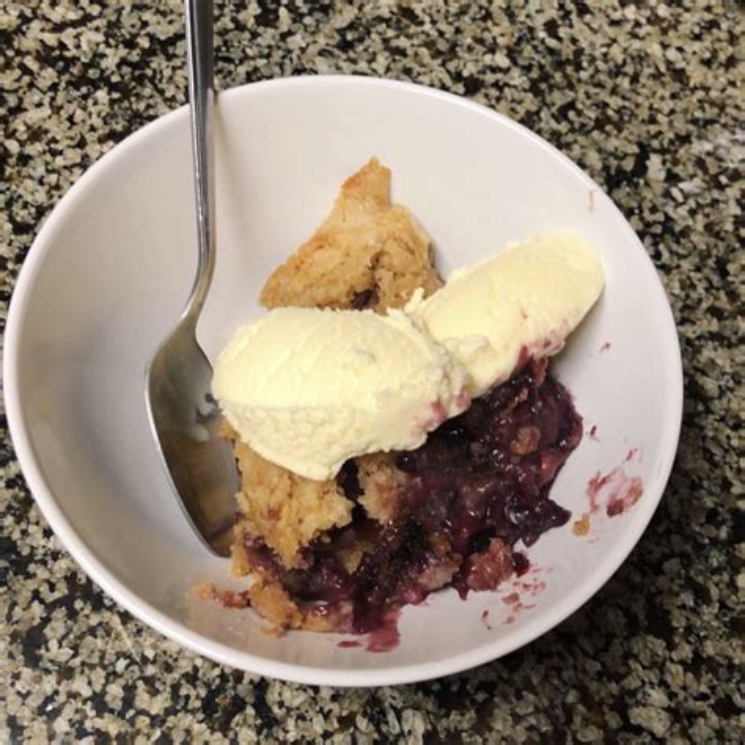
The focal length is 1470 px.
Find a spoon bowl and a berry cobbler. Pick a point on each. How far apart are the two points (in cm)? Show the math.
Spoon bowl: at (194, 436), depth ≈ 33.9 cm
Berry cobbler: at (407, 489), depth ≈ 32.0 cm
Gap across the image ≈ 5.0 cm
Depth gap = 33.9 − 32.0 = 1.9 cm
Straight-line distance = √(gap across the image² + depth gap²) = √(5.0² + 1.9²) = 5.3 cm
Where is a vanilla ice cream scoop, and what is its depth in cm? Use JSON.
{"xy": [335, 387], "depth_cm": 30.9}
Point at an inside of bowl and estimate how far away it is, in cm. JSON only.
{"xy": [260, 225], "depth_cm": 36.3}
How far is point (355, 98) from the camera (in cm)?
34.6
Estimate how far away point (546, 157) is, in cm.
34.1
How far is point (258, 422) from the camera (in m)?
0.316
